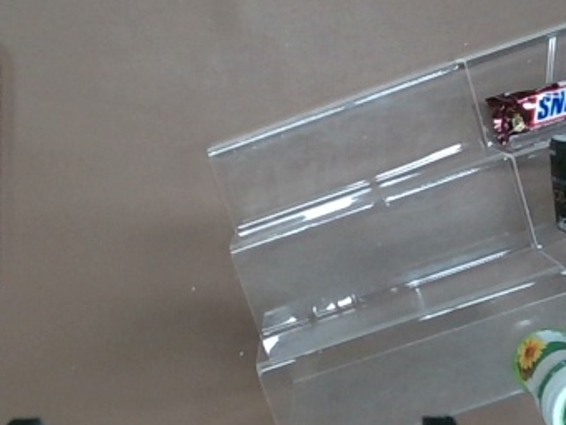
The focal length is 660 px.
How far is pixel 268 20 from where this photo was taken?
1.825 feet

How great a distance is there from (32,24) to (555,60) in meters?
0.446

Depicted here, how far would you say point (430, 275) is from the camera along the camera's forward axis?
58.4 centimetres

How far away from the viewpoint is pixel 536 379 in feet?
1.275

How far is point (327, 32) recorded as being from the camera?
55.6 cm

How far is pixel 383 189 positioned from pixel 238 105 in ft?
0.473

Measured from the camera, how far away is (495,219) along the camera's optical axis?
57.5 centimetres

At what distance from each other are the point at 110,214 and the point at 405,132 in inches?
10.65

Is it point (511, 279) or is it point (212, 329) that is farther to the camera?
point (212, 329)

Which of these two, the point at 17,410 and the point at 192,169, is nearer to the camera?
the point at 192,169

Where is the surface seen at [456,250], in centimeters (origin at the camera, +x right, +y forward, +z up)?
(15.3, 58.1, -3.4)

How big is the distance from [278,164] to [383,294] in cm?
14.8

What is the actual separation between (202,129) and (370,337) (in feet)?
0.767

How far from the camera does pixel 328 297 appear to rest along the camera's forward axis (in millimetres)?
591

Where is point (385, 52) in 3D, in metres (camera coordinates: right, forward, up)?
(0.087, 0.556, 0.135)

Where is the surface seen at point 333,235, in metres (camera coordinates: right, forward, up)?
(0.044, 0.580, -0.020)

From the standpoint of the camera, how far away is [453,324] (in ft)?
1.719

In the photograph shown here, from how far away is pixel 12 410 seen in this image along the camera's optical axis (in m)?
0.651

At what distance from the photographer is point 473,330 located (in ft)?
1.620

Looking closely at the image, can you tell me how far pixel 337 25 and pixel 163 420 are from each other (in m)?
0.392

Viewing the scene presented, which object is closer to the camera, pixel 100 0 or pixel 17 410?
pixel 100 0
